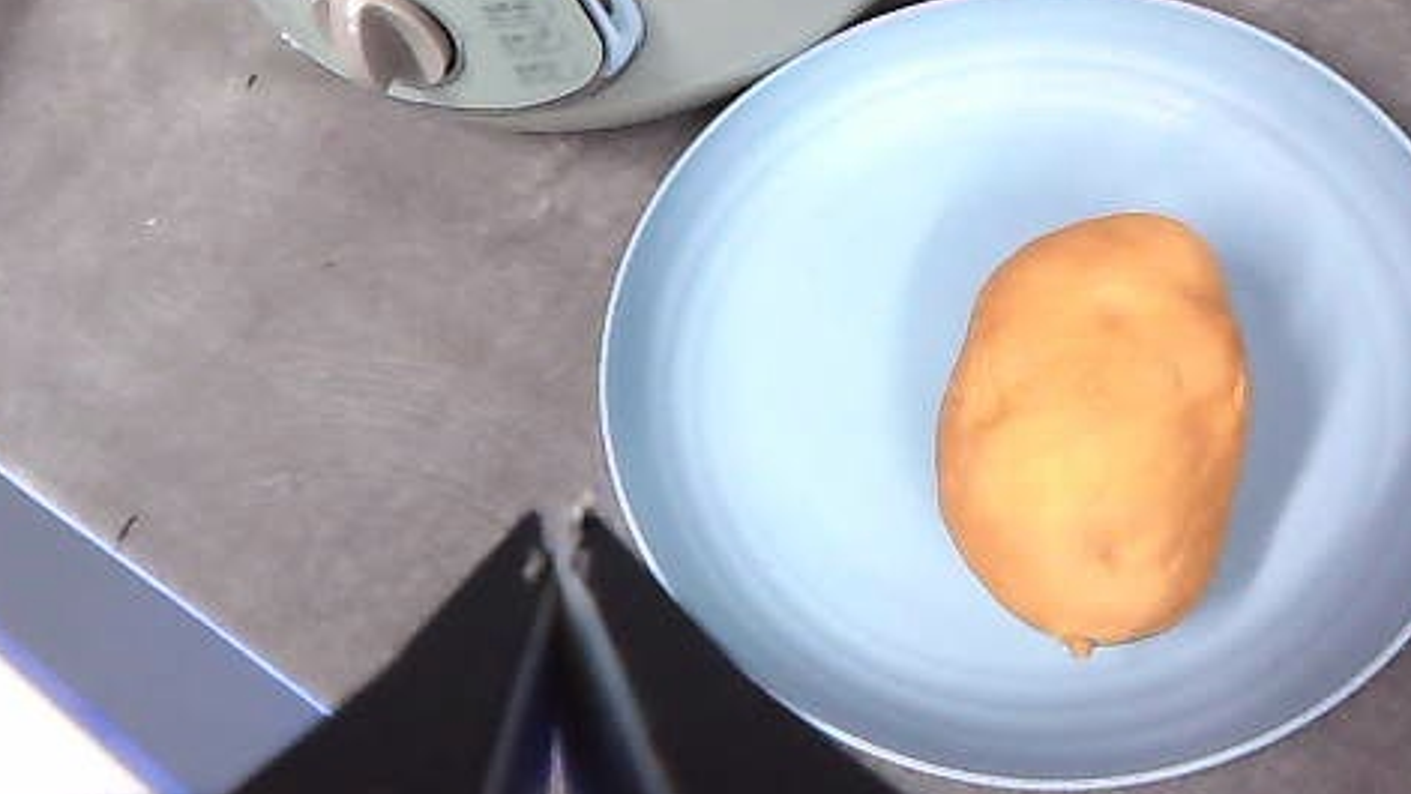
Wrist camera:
- Using only one horizontal arrow key, which one, left or right, walks a crosshair from the knob at pixel x=387, y=43 onto the potato at pixel x=1091, y=432?
- Right.
- If the knob at pixel x=387, y=43 were slid straight up to the top edge of the photo, would it still be in the right half?
- No.
- To keep the potato at pixel x=1091, y=432 in view, which half of the photo should you cover, the left or right?
- Left.
- If a lidar swept both from the same distance, which of the potato at pixel x=1091, y=432 or the knob at pixel x=387, y=43 would it hit with fewer beams?
- The knob.
- Is the knob at pixel x=387, y=43 less likely than the potato at pixel x=1091, y=432 to fit entirely within the robot hand?
- No.
